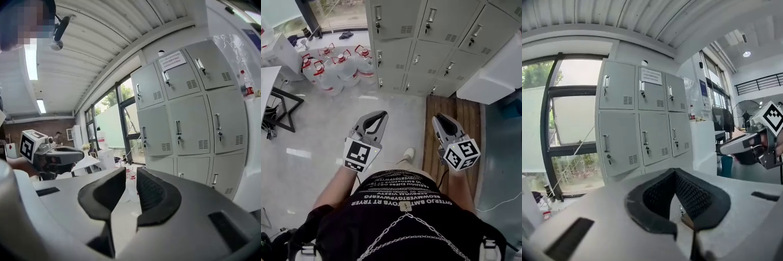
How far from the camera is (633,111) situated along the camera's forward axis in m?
0.686

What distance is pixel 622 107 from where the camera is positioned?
65.5cm

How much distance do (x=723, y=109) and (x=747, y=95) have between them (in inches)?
167.09

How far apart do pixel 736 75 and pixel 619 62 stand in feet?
23.421

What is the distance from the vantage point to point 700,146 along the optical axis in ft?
3.016

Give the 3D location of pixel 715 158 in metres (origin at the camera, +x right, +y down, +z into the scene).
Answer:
(0.926, 0.439, 1.046)

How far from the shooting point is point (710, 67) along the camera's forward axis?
2.957m

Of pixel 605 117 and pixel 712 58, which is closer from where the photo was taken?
pixel 605 117

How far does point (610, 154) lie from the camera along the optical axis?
0.551 metres

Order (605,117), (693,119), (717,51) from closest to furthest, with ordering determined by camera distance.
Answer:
(605,117) → (693,119) → (717,51)

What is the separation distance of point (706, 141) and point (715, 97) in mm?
2774

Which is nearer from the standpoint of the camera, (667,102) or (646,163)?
(646,163)

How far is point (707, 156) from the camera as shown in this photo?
0.979 meters

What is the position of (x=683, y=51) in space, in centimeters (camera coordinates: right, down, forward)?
(53.3, -158.3, 125.1)

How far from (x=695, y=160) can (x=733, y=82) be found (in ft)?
21.460

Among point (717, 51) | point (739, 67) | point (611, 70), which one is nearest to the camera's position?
point (611, 70)

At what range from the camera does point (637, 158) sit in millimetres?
676

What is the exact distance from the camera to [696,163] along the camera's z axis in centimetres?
90.9

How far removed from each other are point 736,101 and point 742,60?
9.119 ft

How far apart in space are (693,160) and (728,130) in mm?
1780

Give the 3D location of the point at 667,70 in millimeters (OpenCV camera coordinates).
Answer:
(239, -1120, 1395)

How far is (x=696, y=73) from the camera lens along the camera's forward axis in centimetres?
177.6

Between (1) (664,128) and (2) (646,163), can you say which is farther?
(1) (664,128)
